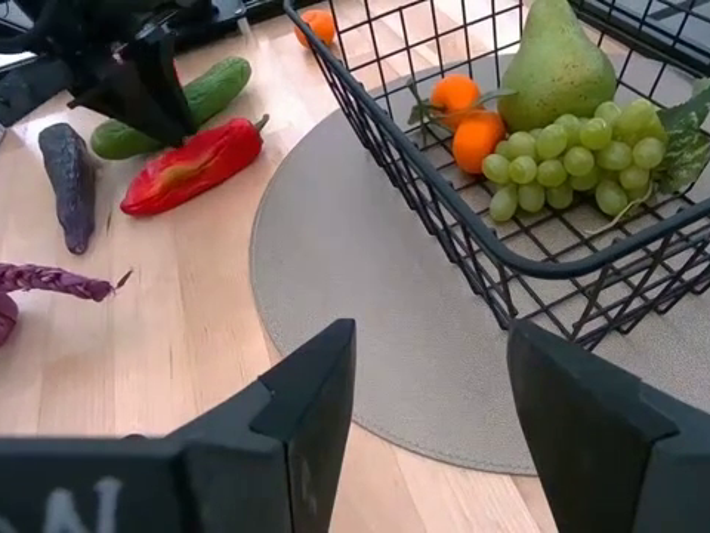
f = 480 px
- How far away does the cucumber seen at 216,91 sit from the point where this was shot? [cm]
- 45.1cm.
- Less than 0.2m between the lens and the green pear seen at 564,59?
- No.
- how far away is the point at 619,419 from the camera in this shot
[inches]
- 2.4in.
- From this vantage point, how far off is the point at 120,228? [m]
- 0.386m.
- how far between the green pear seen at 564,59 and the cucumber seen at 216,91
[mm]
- 311mm.
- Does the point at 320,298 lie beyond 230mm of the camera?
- Yes.
